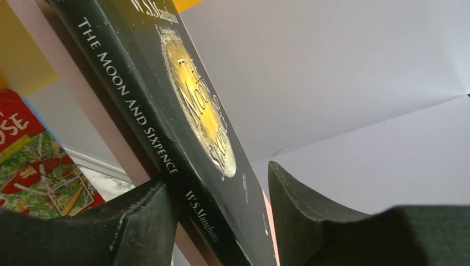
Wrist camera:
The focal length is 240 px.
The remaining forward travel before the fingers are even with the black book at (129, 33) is 24 millimeters.
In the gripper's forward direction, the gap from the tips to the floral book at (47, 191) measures 40 millimeters.
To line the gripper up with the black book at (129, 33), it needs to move 41 millimeters left.
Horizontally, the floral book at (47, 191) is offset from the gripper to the left.
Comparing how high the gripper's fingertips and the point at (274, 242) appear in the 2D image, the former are higher.
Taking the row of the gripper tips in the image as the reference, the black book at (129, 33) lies above it.
